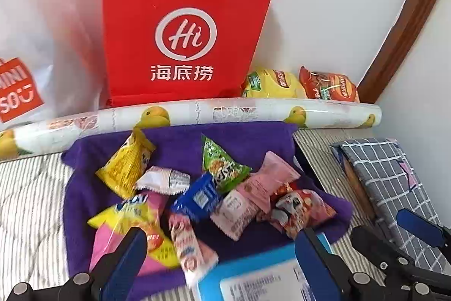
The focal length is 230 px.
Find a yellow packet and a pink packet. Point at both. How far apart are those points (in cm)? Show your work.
Yellow packet: at (126, 165), depth ~ 26.7 cm
Pink packet: at (274, 171), depth ~ 29.6 cm
Difference in the image plane ~ 18.3 cm
Depth difference = 29.6 - 26.7 = 2.9 cm
Distance = sqrt(difference in the image plane**2 + depth difference**2) = sqrt(18.3**2 + 2.9**2) = 18.5 cm
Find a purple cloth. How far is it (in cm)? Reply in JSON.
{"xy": [247, 143], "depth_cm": 37.1}
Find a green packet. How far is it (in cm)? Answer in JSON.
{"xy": [228, 173], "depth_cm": 29.6}
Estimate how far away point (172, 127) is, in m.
0.33
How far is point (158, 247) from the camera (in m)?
0.23
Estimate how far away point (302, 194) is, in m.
0.28
